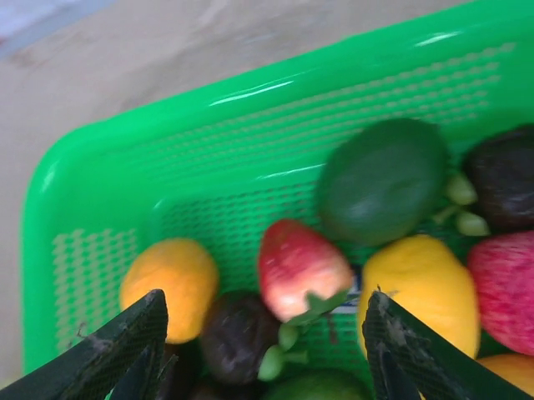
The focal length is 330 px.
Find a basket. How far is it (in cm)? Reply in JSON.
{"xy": [214, 162], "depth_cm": 24.2}
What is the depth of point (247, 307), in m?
0.210
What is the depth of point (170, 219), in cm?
29.8
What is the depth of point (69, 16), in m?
0.400
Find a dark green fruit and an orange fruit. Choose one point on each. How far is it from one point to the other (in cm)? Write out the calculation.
Dark green fruit: pixel (382, 181), depth ~ 17.7 cm
Orange fruit: pixel (178, 267), depth ~ 22.9 cm
Gap in the image plane ~ 13.6 cm
Depth gap = 22.9 - 17.7 = 5.2 cm
Total distance = sqrt(gap in the image plane**2 + depth gap**2) = sqrt(13.6**2 + 5.2**2) = 14.6 cm
